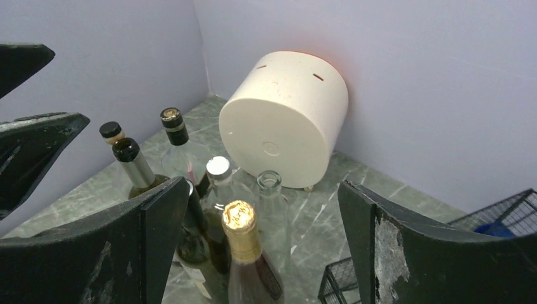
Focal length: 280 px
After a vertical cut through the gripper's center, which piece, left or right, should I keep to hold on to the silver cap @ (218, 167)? Left
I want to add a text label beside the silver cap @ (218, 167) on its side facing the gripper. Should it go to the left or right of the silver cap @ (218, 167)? Right
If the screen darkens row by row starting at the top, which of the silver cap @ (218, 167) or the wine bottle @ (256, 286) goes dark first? The silver cap
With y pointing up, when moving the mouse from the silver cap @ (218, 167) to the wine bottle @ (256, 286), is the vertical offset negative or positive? Negative
